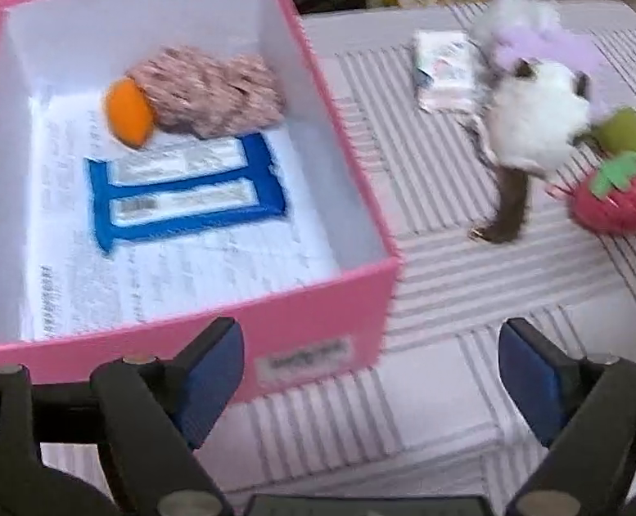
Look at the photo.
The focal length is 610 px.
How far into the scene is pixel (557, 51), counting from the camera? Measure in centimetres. Approximately 45.0 centimetres.
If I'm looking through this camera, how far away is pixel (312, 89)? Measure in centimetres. Approximately 34.0 centimetres.
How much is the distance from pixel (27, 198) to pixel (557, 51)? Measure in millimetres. Approximately 424 millimetres.
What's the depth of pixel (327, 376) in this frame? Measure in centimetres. Approximately 33.1 centimetres.
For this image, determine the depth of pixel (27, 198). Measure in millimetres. Approximately 398 millimetres.
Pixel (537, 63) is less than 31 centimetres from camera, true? No.
